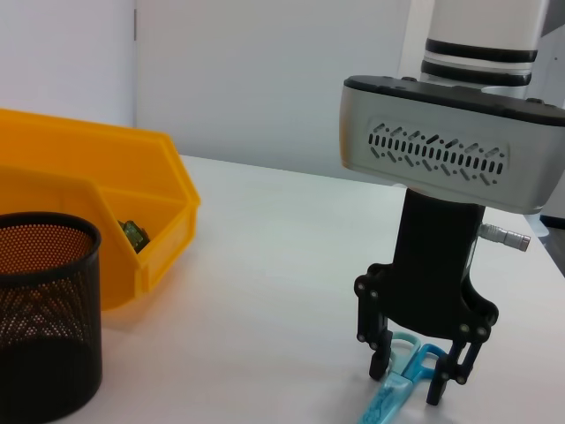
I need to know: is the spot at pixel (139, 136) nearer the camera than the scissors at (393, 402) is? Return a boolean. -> false
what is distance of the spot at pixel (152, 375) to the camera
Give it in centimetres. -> 37.0 centimetres
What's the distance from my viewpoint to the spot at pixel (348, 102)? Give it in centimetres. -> 27.0 centimetres
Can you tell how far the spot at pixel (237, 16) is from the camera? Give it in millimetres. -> 778 millimetres
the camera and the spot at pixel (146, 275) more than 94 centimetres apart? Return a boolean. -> false
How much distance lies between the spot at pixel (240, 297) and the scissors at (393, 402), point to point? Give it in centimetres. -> 16.5 centimetres
